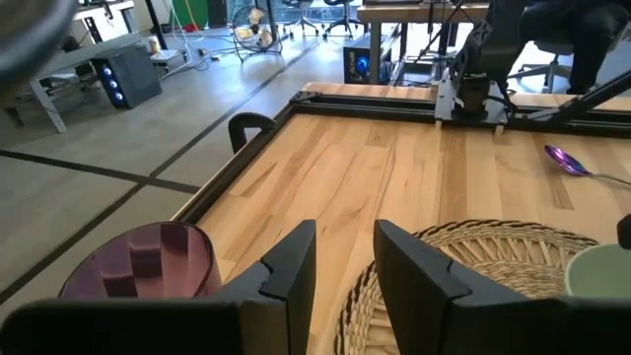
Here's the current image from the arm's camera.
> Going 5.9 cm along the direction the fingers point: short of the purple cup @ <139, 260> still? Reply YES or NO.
YES.
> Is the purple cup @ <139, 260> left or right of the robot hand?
Left.
